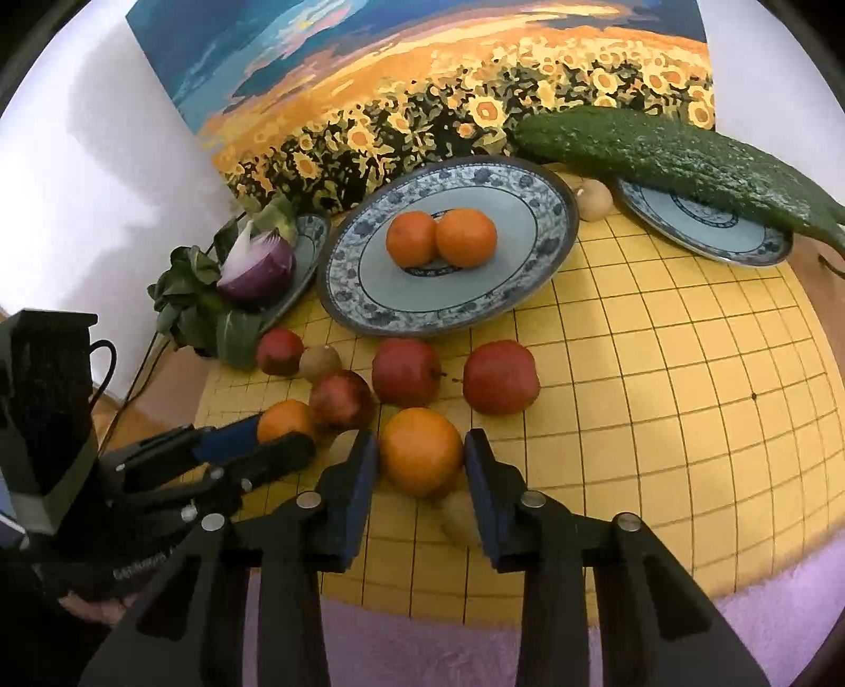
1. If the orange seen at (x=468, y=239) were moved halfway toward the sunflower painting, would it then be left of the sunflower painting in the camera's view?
no
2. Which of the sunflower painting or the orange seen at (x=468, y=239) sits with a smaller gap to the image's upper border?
the sunflower painting
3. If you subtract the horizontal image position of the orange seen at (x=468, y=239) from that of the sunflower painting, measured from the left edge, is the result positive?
no
